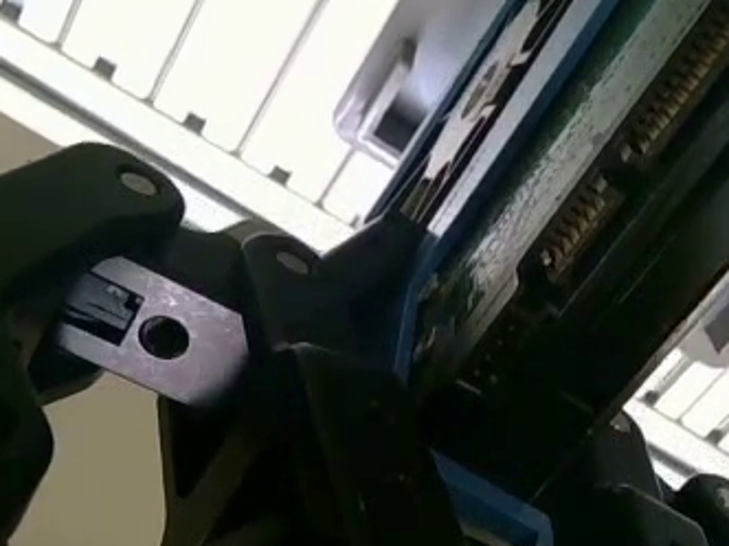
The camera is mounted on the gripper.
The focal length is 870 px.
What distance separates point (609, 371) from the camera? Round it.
12 centimeters, roughly.
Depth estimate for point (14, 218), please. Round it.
Roughly 10 centimeters.
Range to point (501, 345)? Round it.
Around 12 centimeters.
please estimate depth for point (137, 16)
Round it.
It's roughly 35 centimeters from the lens.
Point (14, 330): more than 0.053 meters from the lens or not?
Yep
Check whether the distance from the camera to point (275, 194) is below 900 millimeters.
Yep
